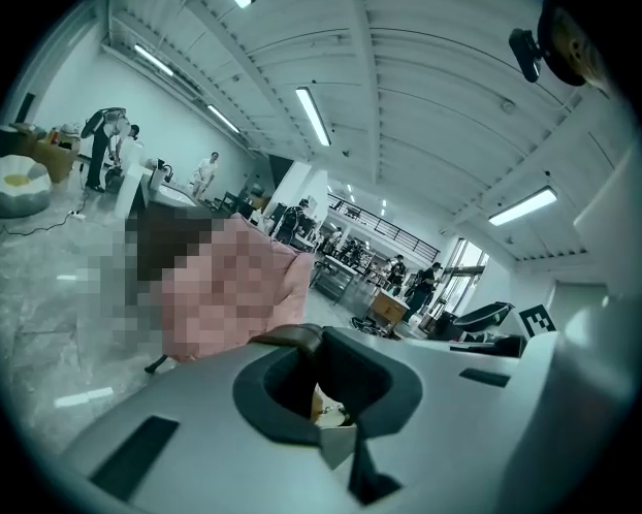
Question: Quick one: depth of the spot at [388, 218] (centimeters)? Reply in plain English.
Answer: In this image, the depth of the spot at [388, 218] is roughly 448.9 cm.

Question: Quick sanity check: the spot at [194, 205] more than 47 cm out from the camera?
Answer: yes

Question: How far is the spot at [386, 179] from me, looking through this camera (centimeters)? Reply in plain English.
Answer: The z-distance from the camera to the spot at [386, 179] is 308.9 cm.

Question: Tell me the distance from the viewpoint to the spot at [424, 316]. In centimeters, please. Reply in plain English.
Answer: Seen from the camera, the spot at [424, 316] lies at a depth of 415.8 cm.

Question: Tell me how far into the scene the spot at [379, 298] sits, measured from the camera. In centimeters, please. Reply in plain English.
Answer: In this image, the depth of the spot at [379, 298] is roughly 281.8 cm.

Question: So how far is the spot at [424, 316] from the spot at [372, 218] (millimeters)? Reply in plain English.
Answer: distance from the spot at [424, 316] to the spot at [372, 218] is roughly 3459 mm

